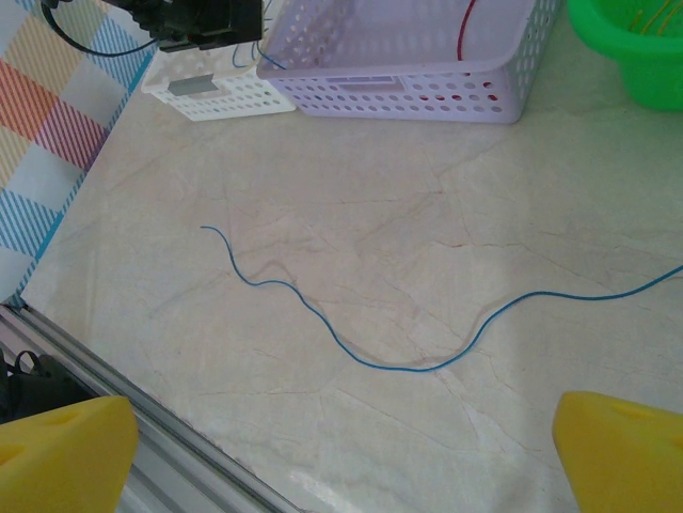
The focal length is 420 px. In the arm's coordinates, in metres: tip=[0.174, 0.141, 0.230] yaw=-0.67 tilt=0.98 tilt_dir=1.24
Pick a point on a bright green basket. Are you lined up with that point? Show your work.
Bright green basket: pixel (610, 26)
Where the gripper would land, going straight down: (496, 441)
Offset right in the image ≈ 0.111 m
Offset up in the image ≈ 0.211 m
Image right, in the arm's axes = (cos(yaw), sin(yaw)) = (cos(-0.67), sin(-0.67)) = (0.784, -0.621)
Image up, in the arm's axes = (-sin(yaw), cos(yaw)) = (0.621, 0.784)
Move = offset right · image right + offset up · image up = 0.111 · (0.784, -0.621) + 0.211 · (0.621, 0.784) = (0.218, 0.096) m
New position = tip + move = (0.174, 0.141) + (0.218, 0.096) = (0.392, 0.237) m
Distance to move = √(0.218² + 0.096²) = 0.238 m
Lined up (within 0.02 m)? 0.238 ≥ 0.02, so no
